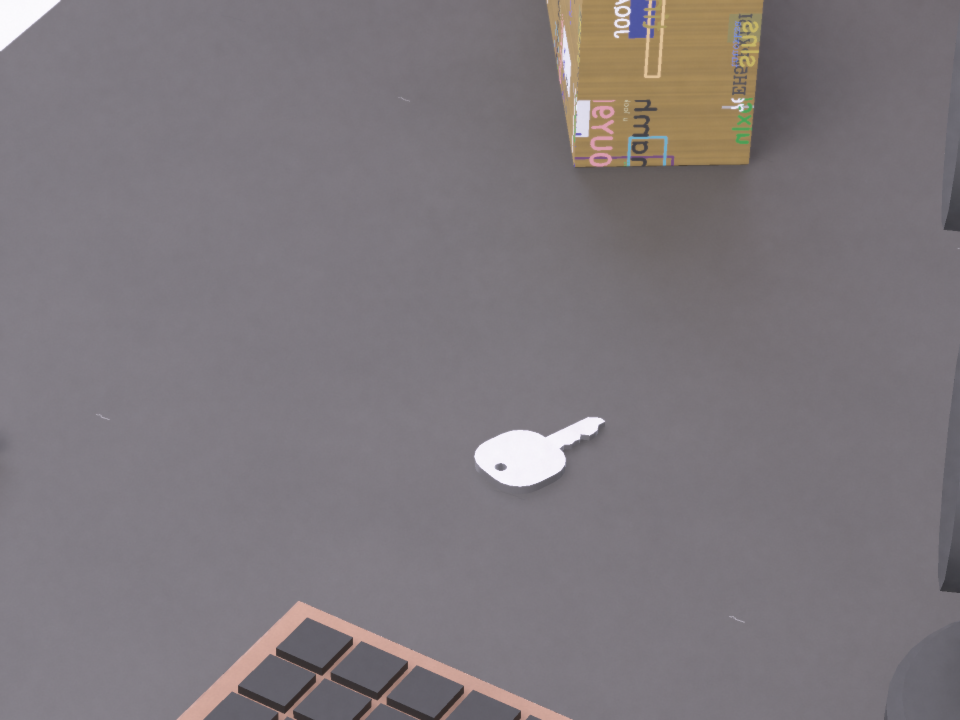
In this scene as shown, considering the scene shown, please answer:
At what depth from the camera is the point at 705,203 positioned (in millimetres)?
1117

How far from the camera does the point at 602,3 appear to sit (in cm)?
109.3

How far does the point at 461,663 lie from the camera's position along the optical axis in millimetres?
915

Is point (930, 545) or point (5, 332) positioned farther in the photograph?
point (5, 332)

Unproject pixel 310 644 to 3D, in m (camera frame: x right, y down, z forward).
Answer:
(-0.049, 0.082, 0.895)

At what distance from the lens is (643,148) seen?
1131 millimetres

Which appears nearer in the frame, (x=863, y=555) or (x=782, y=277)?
(x=863, y=555)

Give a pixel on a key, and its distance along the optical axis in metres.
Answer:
(530,456), 0.991 metres

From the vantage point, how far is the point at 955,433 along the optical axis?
0.806 meters

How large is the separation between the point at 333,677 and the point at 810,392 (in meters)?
0.222

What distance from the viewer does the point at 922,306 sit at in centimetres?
106.9

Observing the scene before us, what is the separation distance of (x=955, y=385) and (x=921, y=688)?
0.296 feet

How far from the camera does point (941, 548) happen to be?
2.681ft

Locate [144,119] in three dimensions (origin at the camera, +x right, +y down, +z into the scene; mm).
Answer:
(-125, -90, 1154)

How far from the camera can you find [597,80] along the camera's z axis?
3.648 ft

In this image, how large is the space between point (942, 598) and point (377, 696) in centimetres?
18.4

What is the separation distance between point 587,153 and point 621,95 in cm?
2.7

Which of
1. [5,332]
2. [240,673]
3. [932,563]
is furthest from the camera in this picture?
[5,332]
